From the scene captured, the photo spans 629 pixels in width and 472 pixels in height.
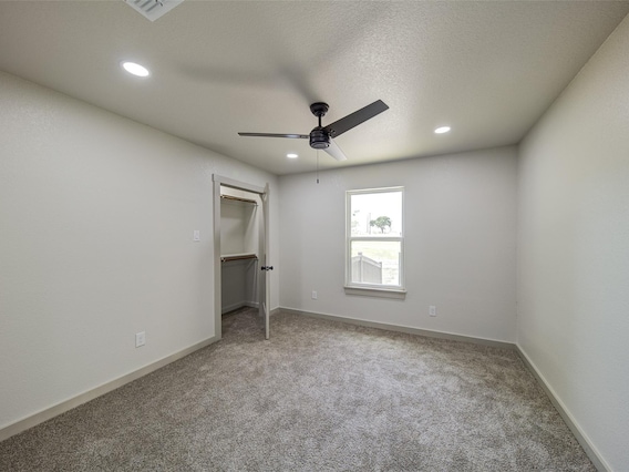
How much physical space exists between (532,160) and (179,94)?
10.5ft

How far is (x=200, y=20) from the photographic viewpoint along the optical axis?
1355mm

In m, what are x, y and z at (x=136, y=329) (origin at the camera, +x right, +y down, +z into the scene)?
(-1.66, 0.87, 2.50)

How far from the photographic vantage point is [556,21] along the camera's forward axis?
131cm

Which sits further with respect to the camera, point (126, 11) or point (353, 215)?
point (353, 215)

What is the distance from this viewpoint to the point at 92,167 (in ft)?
7.28

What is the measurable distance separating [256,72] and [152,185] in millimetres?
1622

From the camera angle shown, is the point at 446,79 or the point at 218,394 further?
the point at 218,394

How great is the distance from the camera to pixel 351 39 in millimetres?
1453

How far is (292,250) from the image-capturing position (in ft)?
14.7

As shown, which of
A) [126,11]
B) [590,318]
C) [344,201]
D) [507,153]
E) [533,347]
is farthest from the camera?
[344,201]

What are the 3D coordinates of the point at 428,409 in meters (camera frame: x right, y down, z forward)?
(0.88, 1.34, 2.03)

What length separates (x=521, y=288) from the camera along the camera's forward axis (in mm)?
2897

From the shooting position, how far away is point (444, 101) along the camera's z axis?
6.82ft

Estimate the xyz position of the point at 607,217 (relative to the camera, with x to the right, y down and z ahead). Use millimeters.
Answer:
(1640, -102, 1451)

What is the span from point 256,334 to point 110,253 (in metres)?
1.98

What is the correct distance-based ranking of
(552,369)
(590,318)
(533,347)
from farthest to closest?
(533,347) > (552,369) > (590,318)

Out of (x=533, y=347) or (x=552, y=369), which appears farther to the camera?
(x=533, y=347)

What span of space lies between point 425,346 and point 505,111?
257cm

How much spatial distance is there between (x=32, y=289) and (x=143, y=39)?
1.85 meters

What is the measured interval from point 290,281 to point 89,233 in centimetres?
284

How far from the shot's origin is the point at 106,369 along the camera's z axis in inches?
90.3

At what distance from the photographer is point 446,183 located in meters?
3.38
